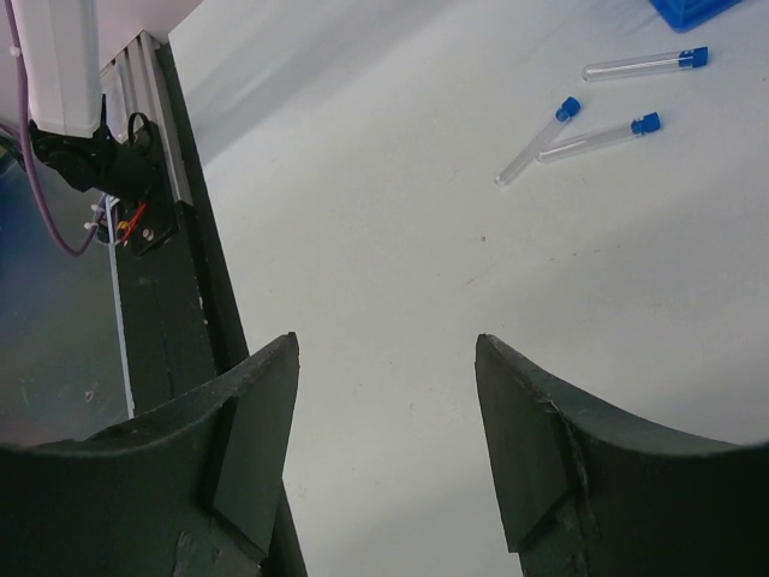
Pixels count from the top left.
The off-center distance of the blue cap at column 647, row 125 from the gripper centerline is 18.9 cm to the right.
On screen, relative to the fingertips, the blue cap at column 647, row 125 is higher.
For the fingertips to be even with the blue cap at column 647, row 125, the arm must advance 22.7 cm.
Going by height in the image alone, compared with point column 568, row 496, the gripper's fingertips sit higher.
